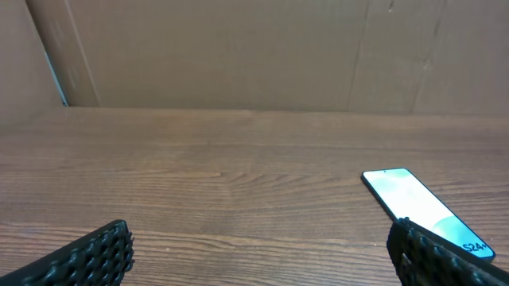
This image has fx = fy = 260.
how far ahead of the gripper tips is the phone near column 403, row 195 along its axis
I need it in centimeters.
20.7
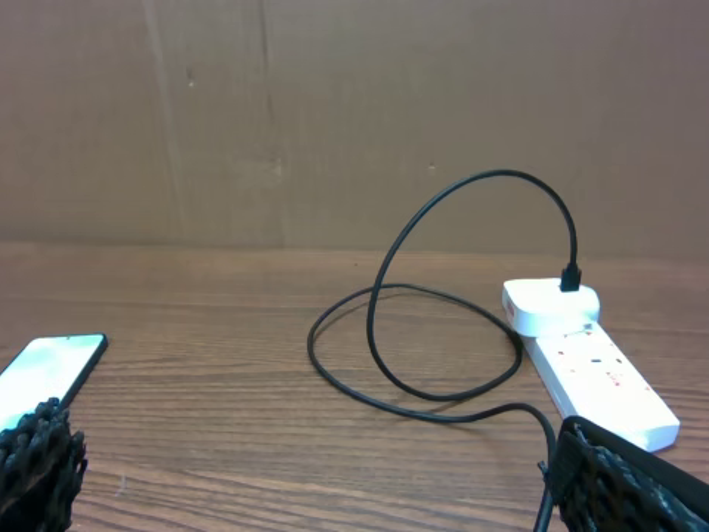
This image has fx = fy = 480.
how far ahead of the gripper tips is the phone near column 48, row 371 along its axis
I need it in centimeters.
26.3
